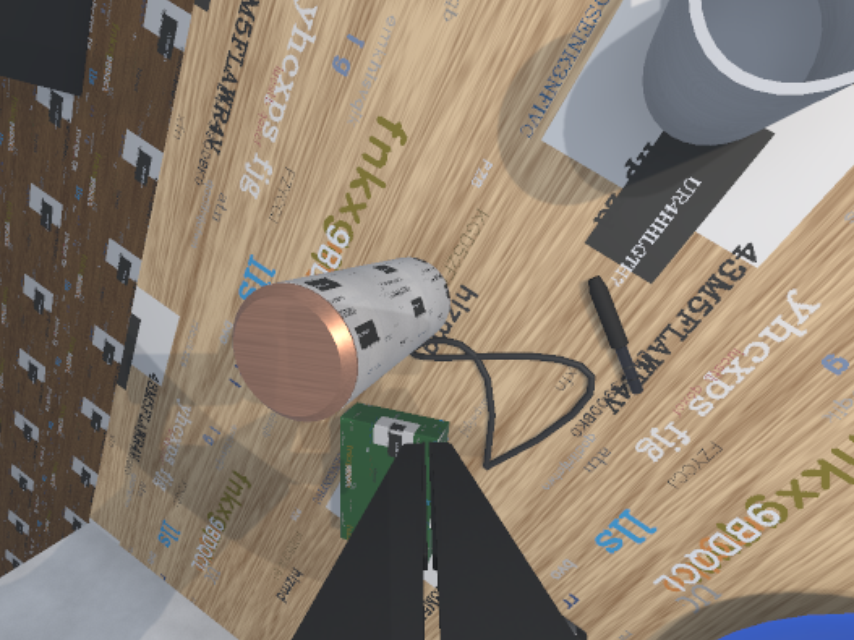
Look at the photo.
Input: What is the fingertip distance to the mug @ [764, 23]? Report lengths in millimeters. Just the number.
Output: 231
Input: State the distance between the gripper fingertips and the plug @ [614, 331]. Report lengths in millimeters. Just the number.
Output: 166
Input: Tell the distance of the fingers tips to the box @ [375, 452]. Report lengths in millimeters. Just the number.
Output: 185
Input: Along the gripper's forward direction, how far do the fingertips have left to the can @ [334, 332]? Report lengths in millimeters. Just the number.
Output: 46
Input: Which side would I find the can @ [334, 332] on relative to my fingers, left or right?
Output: left
